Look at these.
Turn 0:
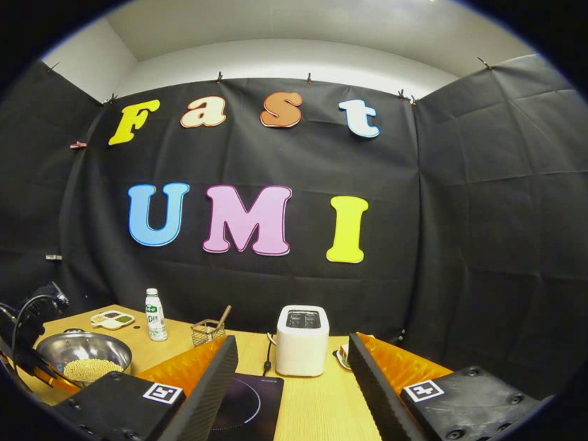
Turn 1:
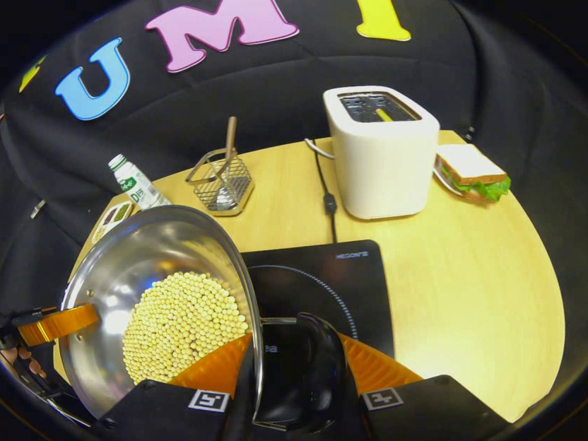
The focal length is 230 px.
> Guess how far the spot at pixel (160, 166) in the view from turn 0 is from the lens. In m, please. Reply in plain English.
The camera is 0.913 m from the spot at pixel (160, 166) in the view from turn 0.
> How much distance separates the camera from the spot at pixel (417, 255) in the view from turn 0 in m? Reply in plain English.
Around 0.964 m.
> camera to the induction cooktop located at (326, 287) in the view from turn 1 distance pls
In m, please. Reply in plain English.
Looks like 0.220 m.
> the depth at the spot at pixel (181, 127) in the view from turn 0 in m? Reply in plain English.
Depth: 0.961 m.
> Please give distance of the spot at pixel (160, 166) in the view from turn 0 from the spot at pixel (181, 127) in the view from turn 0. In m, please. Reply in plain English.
Roughly 0.256 m in a straight line.
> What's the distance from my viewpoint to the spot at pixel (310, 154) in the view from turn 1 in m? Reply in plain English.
That's 0.489 m.
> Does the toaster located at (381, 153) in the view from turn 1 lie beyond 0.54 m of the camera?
nope
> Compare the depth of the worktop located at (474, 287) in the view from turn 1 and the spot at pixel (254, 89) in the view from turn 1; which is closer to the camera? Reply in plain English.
Pretty sure it's the worktop located at (474, 287) in the view from turn 1.
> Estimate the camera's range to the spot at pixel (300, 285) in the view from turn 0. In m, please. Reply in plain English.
Maybe 0.911 m.
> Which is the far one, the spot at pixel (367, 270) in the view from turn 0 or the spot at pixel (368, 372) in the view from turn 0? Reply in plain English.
The spot at pixel (367, 270) in the view from turn 0 is the farther one.
